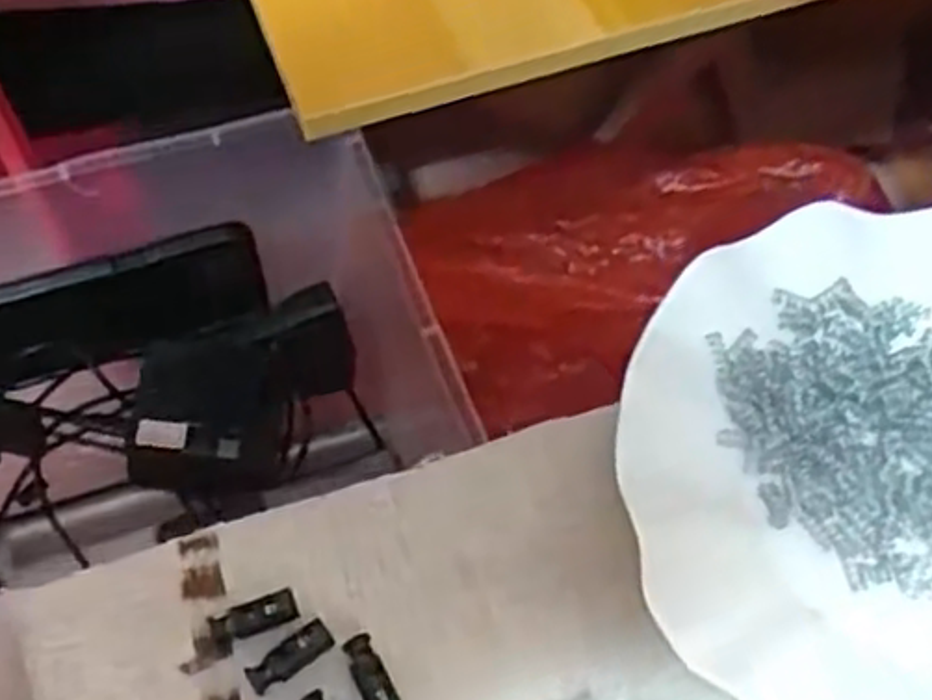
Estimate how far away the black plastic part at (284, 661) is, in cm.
30.2
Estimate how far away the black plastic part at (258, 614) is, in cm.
30.7
